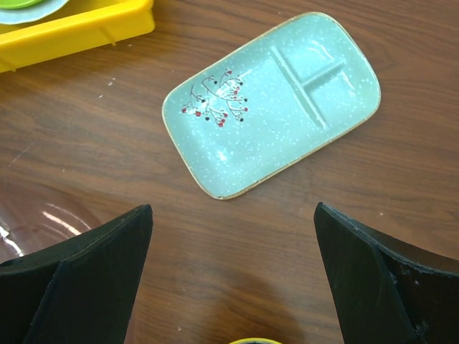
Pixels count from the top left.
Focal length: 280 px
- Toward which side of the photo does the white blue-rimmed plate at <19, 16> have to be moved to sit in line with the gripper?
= right
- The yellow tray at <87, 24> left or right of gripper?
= left
